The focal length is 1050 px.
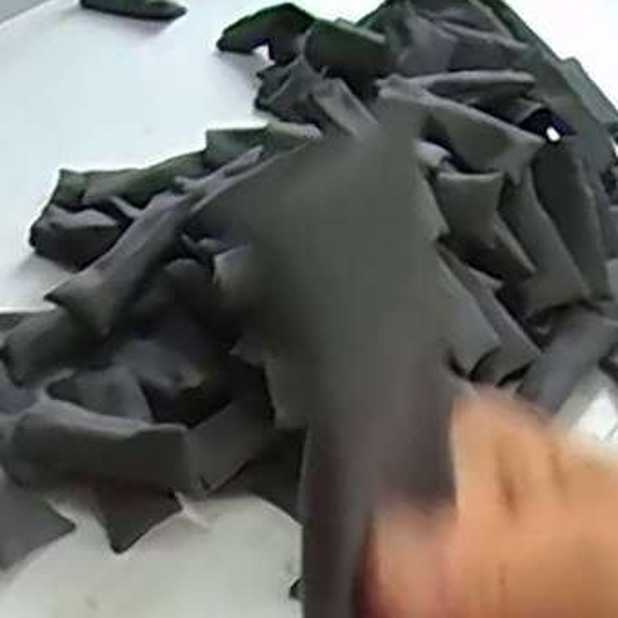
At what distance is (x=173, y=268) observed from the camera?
0.61 meters

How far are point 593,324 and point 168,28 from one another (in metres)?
0.56

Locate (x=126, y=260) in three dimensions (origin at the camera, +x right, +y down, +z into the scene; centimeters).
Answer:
(-10.8, -2.9, 62.3)

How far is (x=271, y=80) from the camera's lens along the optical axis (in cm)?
88.1

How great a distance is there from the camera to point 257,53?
3.113 ft

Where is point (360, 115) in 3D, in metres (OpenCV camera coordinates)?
(0.029, -0.107, 0.573)

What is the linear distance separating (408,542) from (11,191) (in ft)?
2.28

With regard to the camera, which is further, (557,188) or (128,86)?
(128,86)

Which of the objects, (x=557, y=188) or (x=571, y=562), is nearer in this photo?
(x=571, y=562)

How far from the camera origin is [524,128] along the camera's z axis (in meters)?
0.66

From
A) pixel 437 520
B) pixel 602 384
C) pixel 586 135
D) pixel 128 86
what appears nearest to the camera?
pixel 437 520

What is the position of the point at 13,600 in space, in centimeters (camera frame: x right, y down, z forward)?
(-14.7, 14.5, 53.4)

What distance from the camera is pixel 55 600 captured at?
0.53 m

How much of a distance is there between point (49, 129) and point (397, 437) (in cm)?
77.1

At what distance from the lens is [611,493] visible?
0.698 ft

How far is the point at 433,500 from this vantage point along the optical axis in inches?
7.70

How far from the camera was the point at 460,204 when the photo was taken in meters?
0.59

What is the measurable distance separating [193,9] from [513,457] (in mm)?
898

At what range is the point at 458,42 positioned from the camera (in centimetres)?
75.0

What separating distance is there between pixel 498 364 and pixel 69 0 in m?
0.67

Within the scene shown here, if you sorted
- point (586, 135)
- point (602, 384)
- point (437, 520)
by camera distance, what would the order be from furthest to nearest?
point (586, 135) → point (602, 384) → point (437, 520)

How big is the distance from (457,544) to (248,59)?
80.9cm
